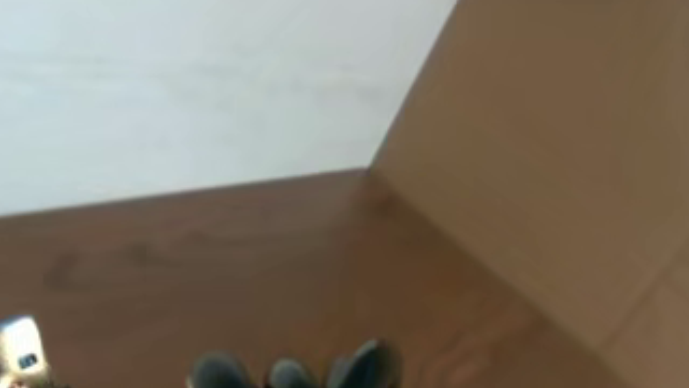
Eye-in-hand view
The spot at pixel (199, 190) is less than 100 centimetres from camera, true? Answer yes or no.
=> Yes
How far off is the spot at pixel (104, 233) from the spot at pixel (209, 300) in centimeters? No need to be exact. Don't use digits.
=> Twelve centimetres
What's the distance to the spot at pixel (179, 123) from the camera position in centimeters? No need to be exact. Don't use digits.
=> Seventy-two centimetres
How far away does the spot at pixel (237, 296) sit from the point where this was shot in centimeters? No need to be exact. Don't use digits.
=> Sixty-seven centimetres
Which of the two, the spot at pixel (156, 320) or the spot at pixel (444, 283), is further from the camera?
=> The spot at pixel (444, 283)
Give me the range from the camera to the spot at pixel (209, 300). (in centimeters) No need to be exact. Don't use digits.
=> Sixty-five centimetres
I need to know: is the spot at pixel (104, 233) over 39 centimetres from the camera? Answer yes or no.
=> Yes
